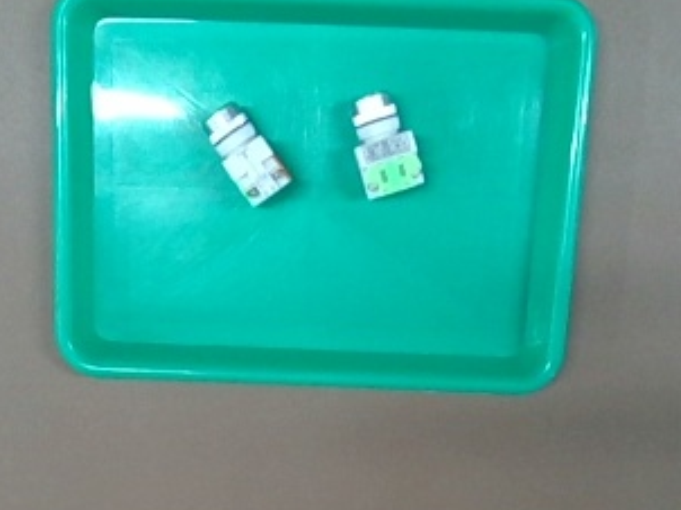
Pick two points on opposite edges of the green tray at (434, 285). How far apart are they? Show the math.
Actual span ≈ 33.5 cm
Edges: (56, 176), (577, 193)
Apparent span = √((577 − 56)² + (193 − 176)²) = 521 px
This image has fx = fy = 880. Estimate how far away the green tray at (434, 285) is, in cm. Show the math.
Depth = focal length × actual span / apparent span = 880 × 33.5 / 521 = 56.6 cm
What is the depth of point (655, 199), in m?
0.581
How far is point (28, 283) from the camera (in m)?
0.598
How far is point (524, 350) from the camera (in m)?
0.596
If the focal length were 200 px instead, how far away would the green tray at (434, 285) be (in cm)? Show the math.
Depth = focal length × actual span / apparent span = 200 × 33.5 / 521 = 12.9 cm
